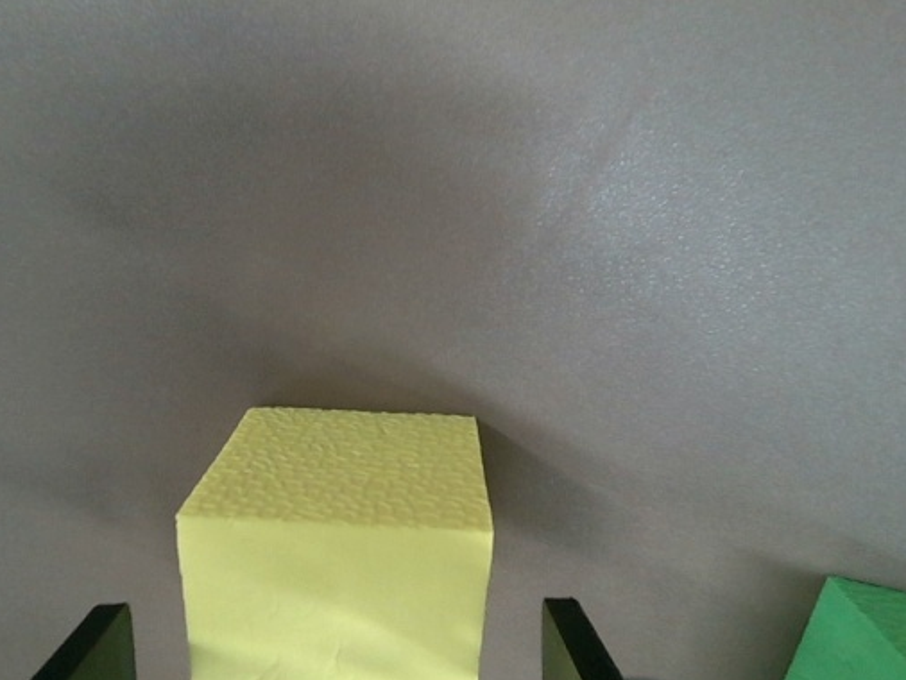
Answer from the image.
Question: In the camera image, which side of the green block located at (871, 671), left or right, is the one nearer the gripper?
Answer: left

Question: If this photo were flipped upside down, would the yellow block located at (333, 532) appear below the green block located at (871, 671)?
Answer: yes

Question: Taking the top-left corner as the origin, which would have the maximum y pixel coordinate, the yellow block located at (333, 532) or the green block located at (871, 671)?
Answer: the green block

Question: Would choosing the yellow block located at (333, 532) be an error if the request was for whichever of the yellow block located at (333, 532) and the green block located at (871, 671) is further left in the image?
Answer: no

